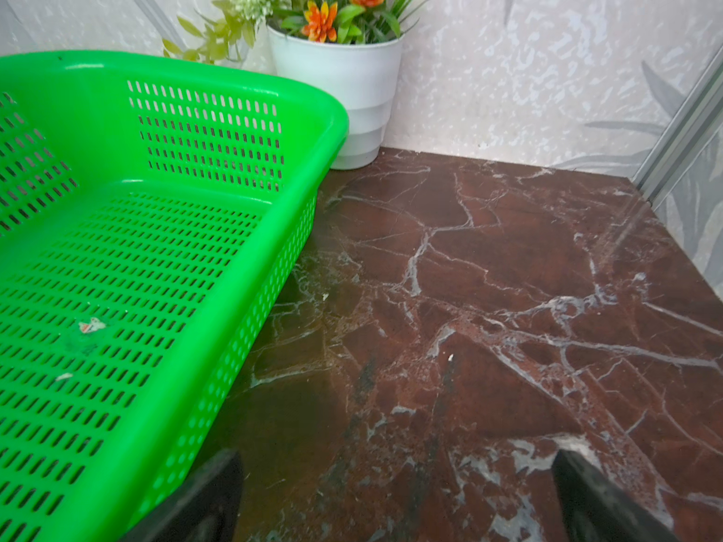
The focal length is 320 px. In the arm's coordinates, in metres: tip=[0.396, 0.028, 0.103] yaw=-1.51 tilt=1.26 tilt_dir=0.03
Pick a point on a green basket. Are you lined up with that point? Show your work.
Green basket: pixel (140, 172)
Going straight down, the gripper lands at: (380, 525)
Error right in the picture ≈ -0.238 m
Error up in the picture ≈ 0.247 m
Picture right, in the arm's axes = (cos(yaw), sin(yaw)) = (cos(-1.51), sin(-1.51)) = (0.061, -0.998)
Picture up, in the arm's axes = (-sin(yaw), cos(yaw)) = (0.998, 0.061)
Move = error right × picture right + error up × picture up = -0.238 × (0.061, -0.998) + 0.247 × (0.998, 0.061) = (0.232, 0.253) m
Target = tip + move = (0.396, 0.028) + (0.232, 0.253) = (0.628, 0.281) m
Length of the move = √(0.232² + 0.253²) = 0.343 m
Lined up (within 0.02 m)? 0.343 ≥ 0.02, so no
